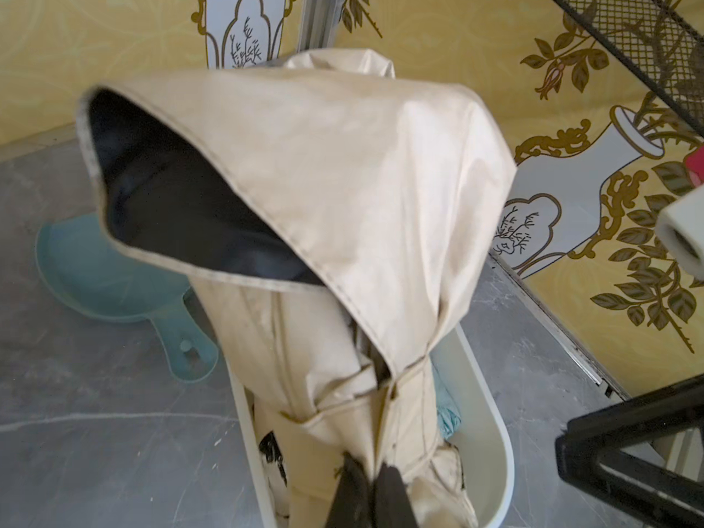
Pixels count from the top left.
1. The point at [566, 238] is how far from the camera? Tell me briefly.
Maybe 18.5 in.
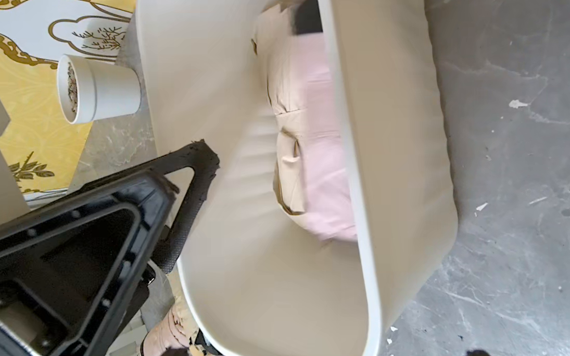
2. The point at [135, 125] is how far from the camera? Tell me briefly.
Maybe 24.3 in.
